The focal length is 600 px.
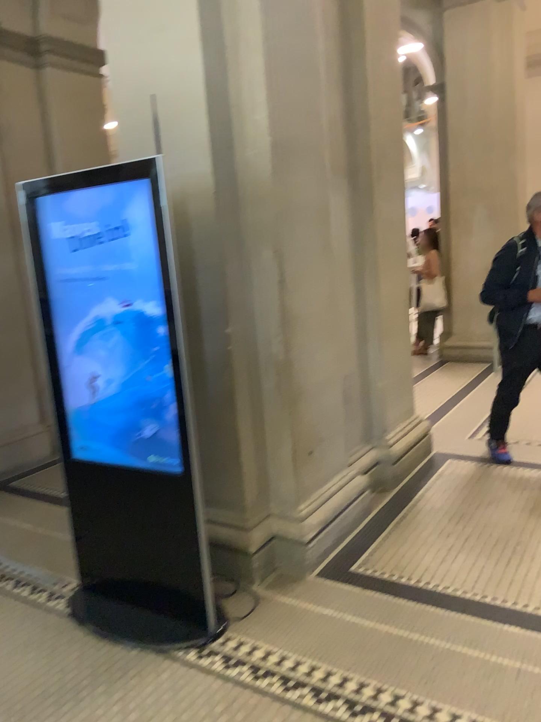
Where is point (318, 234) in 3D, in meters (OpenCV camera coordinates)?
(0.23, -0.61, 2.96)

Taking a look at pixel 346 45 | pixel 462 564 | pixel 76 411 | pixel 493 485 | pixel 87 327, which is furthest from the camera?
pixel 493 485

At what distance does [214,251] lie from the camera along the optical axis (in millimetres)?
2590

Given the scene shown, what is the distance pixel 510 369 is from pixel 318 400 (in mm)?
1285

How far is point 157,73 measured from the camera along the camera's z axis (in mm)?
2535

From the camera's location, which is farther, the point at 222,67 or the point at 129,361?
the point at 222,67

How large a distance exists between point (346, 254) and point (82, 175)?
155cm

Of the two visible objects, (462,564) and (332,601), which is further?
(462,564)

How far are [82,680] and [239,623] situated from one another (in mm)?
619

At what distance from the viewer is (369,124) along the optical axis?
11.3ft

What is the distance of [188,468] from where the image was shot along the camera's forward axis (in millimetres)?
2307

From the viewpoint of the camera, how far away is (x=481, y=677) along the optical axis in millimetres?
2037

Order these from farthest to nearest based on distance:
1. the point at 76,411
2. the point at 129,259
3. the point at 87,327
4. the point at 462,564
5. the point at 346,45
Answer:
the point at 346,45 > the point at 462,564 > the point at 76,411 > the point at 87,327 > the point at 129,259

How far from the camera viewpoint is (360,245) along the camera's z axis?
350 cm

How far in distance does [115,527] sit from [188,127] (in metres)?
1.70

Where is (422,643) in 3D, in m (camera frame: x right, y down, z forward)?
(0.56, 1.05, 2.22)

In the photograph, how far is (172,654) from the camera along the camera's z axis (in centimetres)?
227

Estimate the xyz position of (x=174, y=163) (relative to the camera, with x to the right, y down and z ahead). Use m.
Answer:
(-0.41, -0.83, 2.55)

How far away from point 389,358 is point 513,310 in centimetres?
81

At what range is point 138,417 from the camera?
2.37 metres

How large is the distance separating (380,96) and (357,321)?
1316 mm

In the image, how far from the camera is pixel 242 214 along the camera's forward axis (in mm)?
2637
